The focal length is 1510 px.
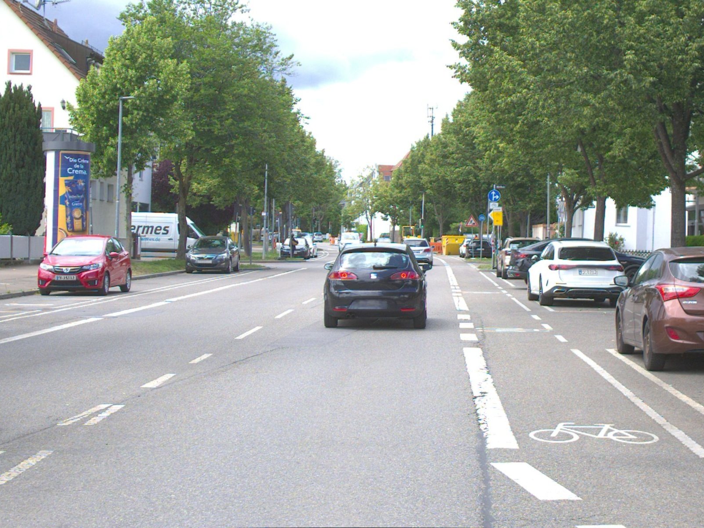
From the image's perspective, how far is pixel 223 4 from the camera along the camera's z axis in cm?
6731

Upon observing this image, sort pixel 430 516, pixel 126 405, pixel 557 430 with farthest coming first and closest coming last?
pixel 126 405
pixel 557 430
pixel 430 516

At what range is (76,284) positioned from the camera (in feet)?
123

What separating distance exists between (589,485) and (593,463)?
1018mm

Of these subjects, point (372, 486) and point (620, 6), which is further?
point (620, 6)

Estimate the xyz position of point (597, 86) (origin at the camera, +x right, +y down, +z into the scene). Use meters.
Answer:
(5.19, -3.73, 31.91)

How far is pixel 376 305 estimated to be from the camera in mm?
24418

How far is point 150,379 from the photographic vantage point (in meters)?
16.3

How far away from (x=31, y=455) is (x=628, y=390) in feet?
23.8

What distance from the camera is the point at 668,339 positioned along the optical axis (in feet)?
57.2

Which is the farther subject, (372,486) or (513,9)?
(513,9)

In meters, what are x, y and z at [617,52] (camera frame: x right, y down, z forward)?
(5.60, -4.44, 31.78)

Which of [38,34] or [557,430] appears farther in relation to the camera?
[38,34]

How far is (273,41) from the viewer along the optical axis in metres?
66.4

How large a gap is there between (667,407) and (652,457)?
3618mm

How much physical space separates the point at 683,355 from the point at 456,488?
27.9ft

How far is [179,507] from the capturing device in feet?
28.7

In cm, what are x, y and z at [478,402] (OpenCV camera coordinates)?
(122, 133, 1450)

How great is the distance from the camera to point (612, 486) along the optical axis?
9.60m

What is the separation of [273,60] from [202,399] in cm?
5331

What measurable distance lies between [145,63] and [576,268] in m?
26.1

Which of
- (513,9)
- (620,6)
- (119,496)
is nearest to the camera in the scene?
(119,496)

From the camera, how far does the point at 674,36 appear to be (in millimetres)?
34216
